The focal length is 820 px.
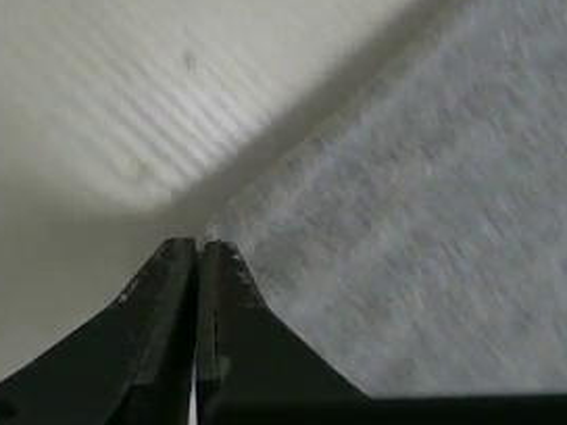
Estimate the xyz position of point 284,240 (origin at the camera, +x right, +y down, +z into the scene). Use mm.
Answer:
(0, 6, 171)

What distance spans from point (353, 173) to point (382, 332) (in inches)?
1.47

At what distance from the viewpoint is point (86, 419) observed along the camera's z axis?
0.231 feet

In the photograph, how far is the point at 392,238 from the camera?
0.185m

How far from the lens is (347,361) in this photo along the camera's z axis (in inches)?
7.22

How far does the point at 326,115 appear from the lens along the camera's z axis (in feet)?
0.581

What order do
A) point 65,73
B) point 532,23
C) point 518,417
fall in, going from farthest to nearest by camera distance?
point 532,23, point 65,73, point 518,417

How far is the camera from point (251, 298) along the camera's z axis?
0.363ft

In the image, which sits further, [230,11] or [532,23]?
[532,23]

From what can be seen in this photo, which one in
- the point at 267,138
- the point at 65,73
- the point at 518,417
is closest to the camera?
the point at 518,417

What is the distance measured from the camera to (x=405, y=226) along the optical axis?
0.609ft

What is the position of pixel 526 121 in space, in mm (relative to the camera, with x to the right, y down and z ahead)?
(57, -22, 196)

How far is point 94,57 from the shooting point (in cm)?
15.1

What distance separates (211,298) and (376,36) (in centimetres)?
9.1

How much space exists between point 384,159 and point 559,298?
6.6 centimetres

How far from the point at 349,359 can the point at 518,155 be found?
63 mm

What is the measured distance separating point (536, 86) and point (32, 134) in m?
0.118

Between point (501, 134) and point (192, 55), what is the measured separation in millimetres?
78

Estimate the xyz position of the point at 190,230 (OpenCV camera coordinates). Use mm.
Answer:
(-19, 4, 167)

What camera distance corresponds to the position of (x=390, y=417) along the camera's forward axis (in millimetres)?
34

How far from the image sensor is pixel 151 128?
15.9 centimetres

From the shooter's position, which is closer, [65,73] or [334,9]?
[65,73]

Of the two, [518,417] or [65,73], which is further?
[65,73]
